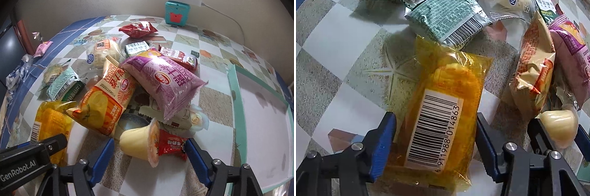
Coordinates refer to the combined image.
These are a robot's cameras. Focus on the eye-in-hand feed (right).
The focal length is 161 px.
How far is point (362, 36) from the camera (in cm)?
13.6
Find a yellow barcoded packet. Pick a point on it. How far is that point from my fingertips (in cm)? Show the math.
Where the fingertips would meet: at (432, 116), depth ≈ 13.1 cm
Yellow barcoded packet: at (446, 104), depth ≈ 9.2 cm
Forward = object depth - fingertip depth = 9.2 - 13.1 = -3.9 cm
Right of the fingertips ≈ 0.9 cm
Down from the fingertips ≈ -1.7 cm
Straight-line distance = √(forward² + right² + down²) = √((-3.9)² + 0.9² + (-1.7)²) = 4.3 cm
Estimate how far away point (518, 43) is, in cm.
16.2
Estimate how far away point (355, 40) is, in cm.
13.4
